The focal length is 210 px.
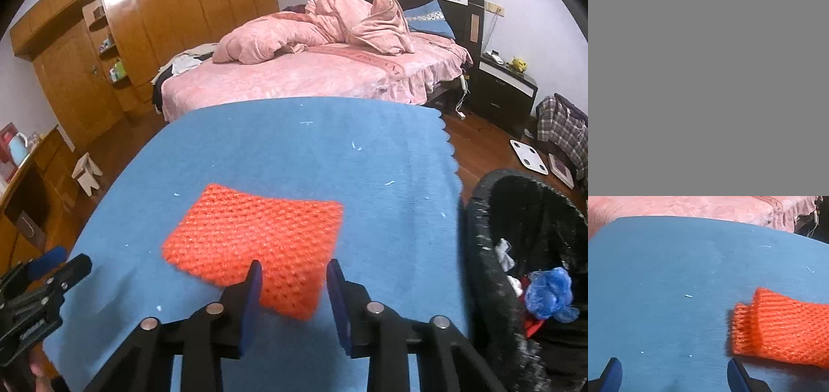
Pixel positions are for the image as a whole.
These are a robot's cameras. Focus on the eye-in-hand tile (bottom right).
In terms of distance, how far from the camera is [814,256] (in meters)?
0.418

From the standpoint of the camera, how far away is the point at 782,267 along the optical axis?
362 millimetres

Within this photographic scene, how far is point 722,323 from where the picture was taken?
250mm

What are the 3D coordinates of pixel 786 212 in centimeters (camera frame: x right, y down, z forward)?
(43.5, -44.3, 101.3)

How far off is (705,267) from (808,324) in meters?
0.181

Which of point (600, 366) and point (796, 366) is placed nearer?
point (600, 366)

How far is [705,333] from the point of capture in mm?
236

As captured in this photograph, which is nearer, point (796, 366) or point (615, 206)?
point (796, 366)

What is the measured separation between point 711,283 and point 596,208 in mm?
638

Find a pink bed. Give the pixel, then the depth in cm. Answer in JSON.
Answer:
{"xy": [680, 198], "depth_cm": 72.4}

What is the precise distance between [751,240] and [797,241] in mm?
134

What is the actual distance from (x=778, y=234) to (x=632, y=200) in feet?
1.733

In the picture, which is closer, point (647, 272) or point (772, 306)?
point (772, 306)

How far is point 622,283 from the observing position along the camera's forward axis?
28.4cm

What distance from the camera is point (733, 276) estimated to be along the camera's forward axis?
12.61 inches

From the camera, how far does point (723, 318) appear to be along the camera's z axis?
0.257 metres

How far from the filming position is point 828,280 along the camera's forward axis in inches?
14.03

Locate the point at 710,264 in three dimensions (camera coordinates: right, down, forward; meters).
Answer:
(0.004, -0.049, 0.339)
